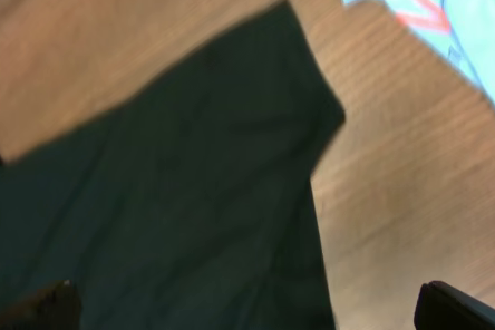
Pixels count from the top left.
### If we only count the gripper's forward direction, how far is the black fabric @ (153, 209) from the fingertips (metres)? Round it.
Roughly 0.27m ahead of the tips.

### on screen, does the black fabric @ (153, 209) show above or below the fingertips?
In the photo, the black fabric @ (153, 209) is above the fingertips.

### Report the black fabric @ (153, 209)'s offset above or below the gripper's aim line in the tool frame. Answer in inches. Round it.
Shift 5in down.

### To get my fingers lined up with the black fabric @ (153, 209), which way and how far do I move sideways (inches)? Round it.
My estimate is 4in left.

